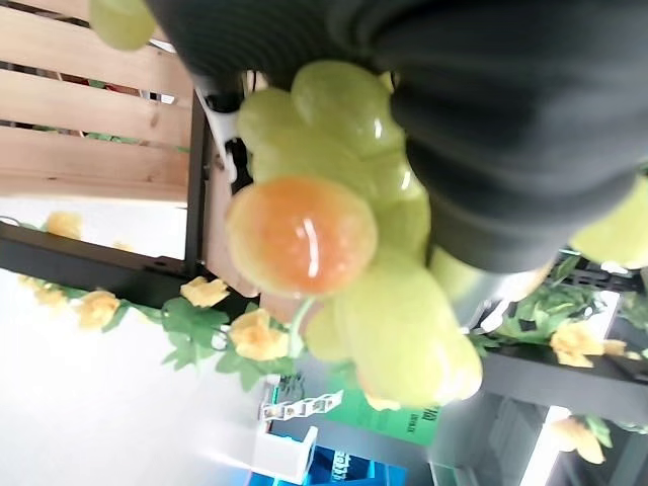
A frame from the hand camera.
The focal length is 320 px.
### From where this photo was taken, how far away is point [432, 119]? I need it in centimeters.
The camera is 5.5cm from point [432, 119].

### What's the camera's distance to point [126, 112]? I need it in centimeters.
Depth: 44.7cm.

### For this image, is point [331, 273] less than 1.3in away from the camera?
No

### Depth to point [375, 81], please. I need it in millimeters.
Approximately 79mm.

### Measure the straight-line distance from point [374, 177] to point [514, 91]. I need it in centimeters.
Somewhere around 4.4cm.

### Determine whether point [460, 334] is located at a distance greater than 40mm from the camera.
Yes

